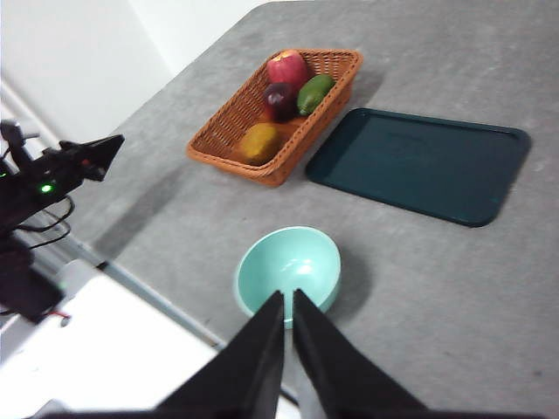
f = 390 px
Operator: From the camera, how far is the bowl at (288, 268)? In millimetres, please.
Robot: ~482 mm.
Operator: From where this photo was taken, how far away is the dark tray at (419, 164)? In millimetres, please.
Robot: ~534 mm.
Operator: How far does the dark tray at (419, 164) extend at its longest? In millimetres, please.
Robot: ~271 mm.
